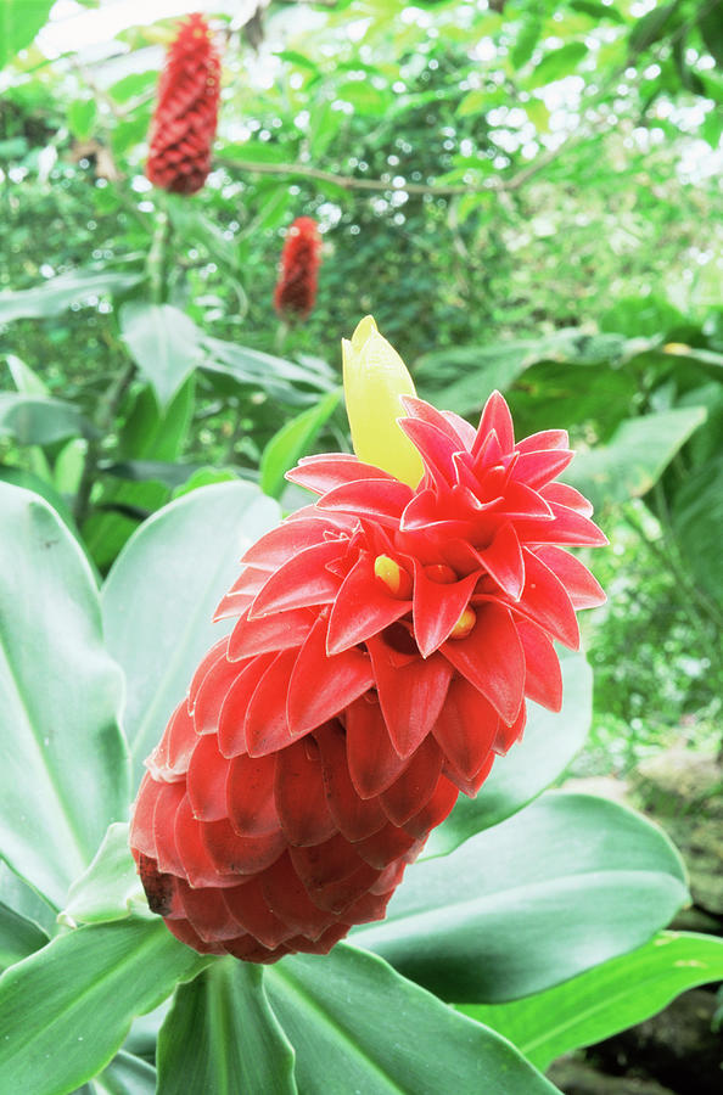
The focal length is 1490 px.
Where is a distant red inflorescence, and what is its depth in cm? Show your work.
Location: (185, 111)
Opposite edges: (174, 192), (199, 15)
Apparent size = √((199 − 174)² + (192 − 15)²) = 179 px
True size ≈ 11.4 cm
Depth = focal length × true size / apparent size = 1490 × 11.4 / 179 = 94.9 cm
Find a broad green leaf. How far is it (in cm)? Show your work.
Location: (531, 902)
Opposite edges: (377, 953), (674, 851)
Apparent size = √((674 − 377)² + (953 − 851)²) = 314 px
True size ≈ 9.9 cm
Depth = focal length × true size / apparent size = 1490 × 9.9 / 314 = 47.0 cm
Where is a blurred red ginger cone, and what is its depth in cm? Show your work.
Location: (364, 673)
Opposite edges: (203, 950), (505, 405)
Apparent size = √((505 − 203)² + (950 − 405)²) = 623 px
True size ≈ 14.6 cm
Depth = focal length × true size / apparent size = 1490 × 14.6 / 623 = 34.9 cm
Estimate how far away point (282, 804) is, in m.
0.35
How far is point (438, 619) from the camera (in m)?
0.33
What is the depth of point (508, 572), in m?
0.33
